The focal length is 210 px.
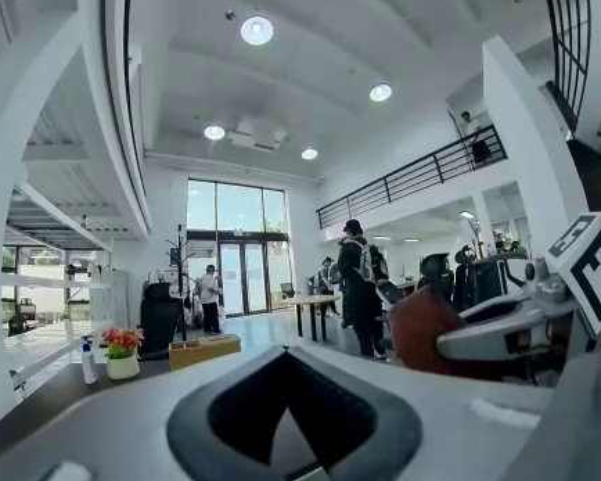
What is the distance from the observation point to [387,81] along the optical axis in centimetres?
381.2

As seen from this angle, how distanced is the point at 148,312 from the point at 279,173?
5718 millimetres

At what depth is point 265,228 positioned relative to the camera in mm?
6441

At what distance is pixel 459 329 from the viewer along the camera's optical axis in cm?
16.4

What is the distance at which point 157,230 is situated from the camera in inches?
173.91

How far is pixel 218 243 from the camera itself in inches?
216.38

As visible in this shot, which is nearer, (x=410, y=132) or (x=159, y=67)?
(x=159, y=67)

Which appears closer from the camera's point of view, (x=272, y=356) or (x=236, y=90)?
(x=272, y=356)

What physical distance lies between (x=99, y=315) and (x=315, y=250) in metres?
6.090

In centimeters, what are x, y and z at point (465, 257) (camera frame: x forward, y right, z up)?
(191.0, 174.8, -17.0)

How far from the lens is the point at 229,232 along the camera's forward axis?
5719 millimetres

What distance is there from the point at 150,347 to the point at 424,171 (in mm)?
5646

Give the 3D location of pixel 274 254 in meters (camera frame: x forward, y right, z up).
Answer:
(6.476, -0.802, -0.438)

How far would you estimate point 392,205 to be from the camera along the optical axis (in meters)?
5.002

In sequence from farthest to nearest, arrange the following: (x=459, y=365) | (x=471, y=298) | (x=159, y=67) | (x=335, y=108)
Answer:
(x=335, y=108) → (x=159, y=67) → (x=471, y=298) → (x=459, y=365)

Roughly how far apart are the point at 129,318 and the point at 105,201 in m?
2.657

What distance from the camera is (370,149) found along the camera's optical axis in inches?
215.68

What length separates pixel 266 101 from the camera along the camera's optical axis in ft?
14.109

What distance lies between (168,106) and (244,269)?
15.638 feet

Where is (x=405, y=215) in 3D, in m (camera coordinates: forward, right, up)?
(4.746, 2.507, 0.595)

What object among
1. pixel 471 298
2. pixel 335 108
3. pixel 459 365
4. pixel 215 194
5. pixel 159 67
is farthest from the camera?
pixel 215 194

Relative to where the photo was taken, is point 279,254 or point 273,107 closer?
point 273,107

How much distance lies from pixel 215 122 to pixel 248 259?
391.8cm
